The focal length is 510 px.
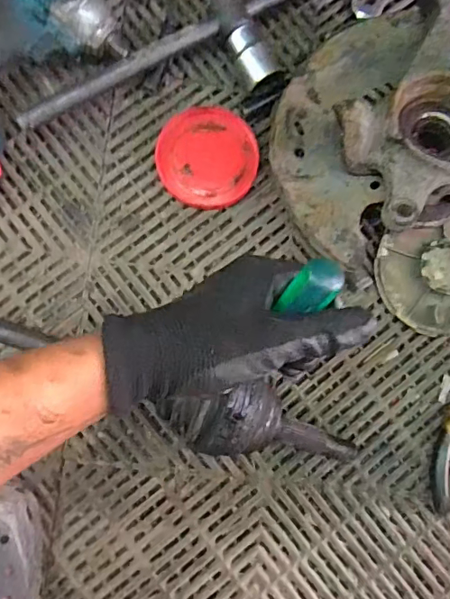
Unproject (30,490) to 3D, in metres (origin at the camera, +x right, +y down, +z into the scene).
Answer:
(-0.189, 0.186, 0.491)

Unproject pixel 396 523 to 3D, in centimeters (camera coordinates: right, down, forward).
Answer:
(17.4, 22.7, 49.5)

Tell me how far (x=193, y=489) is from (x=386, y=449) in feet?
0.660

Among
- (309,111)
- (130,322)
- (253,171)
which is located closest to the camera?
(130,322)

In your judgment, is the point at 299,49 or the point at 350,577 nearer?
the point at 350,577

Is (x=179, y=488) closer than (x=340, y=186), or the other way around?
(x=340, y=186)

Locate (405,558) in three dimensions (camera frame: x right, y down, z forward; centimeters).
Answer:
(18.2, 26.2, 49.1)

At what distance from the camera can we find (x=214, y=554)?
0.487 metres

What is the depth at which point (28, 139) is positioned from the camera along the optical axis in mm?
527

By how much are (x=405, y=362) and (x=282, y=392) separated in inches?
5.20

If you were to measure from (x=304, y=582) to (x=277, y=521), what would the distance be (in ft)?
0.213

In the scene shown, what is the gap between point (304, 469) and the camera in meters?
0.503

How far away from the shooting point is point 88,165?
1.733 feet

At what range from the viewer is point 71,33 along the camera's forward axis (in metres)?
0.495

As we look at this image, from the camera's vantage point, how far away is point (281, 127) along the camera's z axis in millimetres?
452

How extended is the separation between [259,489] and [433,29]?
451 mm

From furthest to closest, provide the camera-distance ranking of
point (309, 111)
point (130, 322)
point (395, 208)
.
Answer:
point (309, 111)
point (395, 208)
point (130, 322)

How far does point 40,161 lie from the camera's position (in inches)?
20.76

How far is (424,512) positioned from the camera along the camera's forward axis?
1.625 ft

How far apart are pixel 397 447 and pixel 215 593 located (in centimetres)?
23.3

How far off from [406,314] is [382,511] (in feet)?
0.661

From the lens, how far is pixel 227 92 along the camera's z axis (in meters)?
0.539
